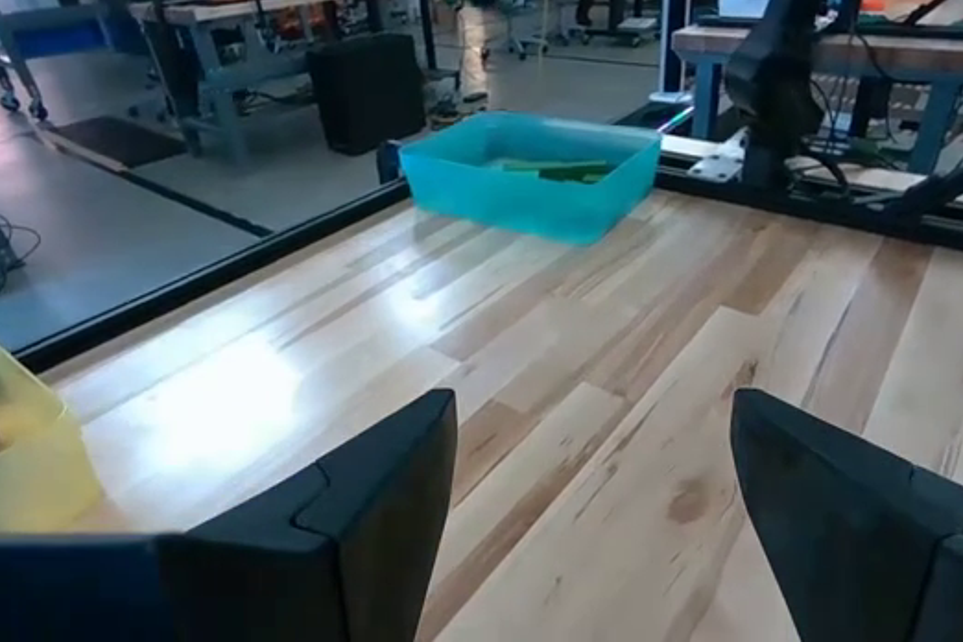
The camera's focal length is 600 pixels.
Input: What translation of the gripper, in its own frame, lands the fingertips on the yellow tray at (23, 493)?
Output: Left: 0.294 metres; down: 0.144 metres; forward: 0.170 metres.
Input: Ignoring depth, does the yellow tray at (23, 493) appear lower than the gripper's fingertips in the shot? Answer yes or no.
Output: Yes.
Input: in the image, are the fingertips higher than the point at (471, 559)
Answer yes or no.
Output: Yes.
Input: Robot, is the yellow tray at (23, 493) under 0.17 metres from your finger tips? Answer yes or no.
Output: No.
